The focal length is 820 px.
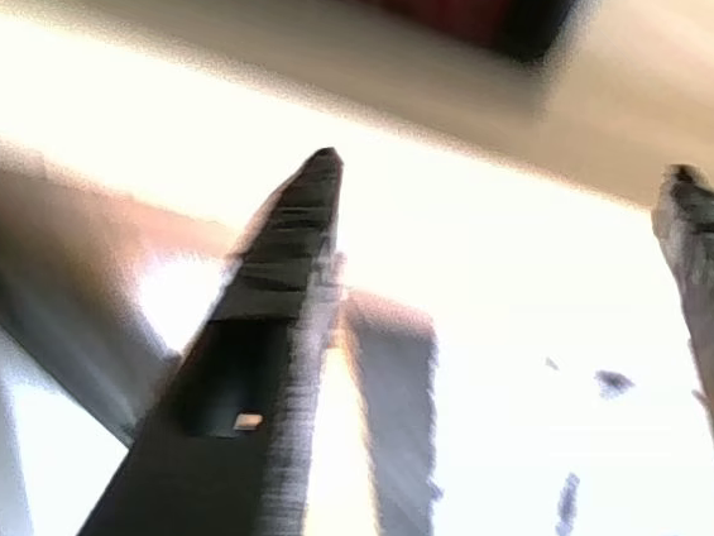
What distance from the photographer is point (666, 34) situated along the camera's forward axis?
31.2 cm

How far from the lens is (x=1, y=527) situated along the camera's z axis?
475 mm

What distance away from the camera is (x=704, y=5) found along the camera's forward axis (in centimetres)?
30.3

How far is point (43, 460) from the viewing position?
1.531 feet

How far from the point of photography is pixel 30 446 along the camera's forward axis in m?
0.464

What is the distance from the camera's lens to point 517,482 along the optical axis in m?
0.771
